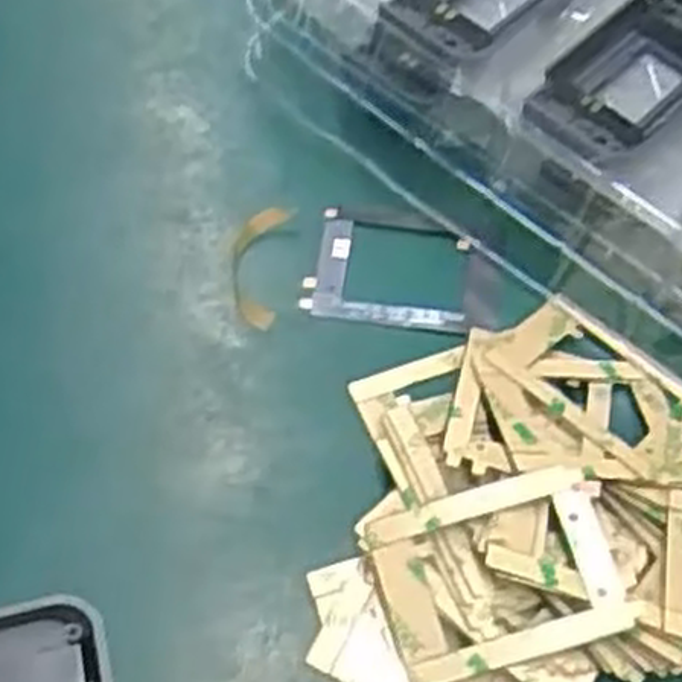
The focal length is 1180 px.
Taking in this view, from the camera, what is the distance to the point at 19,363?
319mm

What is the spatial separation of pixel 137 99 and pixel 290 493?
0.474ft

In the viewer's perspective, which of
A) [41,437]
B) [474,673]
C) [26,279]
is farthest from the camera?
[26,279]

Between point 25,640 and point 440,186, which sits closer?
point 25,640

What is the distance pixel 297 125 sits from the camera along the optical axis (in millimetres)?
360

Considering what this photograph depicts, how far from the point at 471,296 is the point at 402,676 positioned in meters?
0.109

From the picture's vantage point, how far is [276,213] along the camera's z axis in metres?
0.341

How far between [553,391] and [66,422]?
127 millimetres

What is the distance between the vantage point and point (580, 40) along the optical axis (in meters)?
0.347

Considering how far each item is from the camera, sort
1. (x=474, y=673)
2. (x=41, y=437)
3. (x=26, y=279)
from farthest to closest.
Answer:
(x=26, y=279)
(x=41, y=437)
(x=474, y=673)

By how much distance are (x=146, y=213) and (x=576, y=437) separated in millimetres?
140

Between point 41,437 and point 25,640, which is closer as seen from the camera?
point 25,640

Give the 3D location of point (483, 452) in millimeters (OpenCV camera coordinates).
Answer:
(34, 27, 288)

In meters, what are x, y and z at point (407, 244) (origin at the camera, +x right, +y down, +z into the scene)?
(0.019, -0.028, 0.344)

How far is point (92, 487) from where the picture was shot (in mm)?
298

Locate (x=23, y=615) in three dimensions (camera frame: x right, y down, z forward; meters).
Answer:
(-0.073, 0.063, 0.275)

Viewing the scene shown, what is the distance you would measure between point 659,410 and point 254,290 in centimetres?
11.5

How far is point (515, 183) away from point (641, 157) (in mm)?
35

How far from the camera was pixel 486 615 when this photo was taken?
0.275 m

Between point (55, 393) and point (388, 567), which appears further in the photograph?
point (55, 393)

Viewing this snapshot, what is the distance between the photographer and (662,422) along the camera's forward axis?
311mm

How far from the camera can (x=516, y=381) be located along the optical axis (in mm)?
308

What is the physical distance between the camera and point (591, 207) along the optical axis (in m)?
0.320
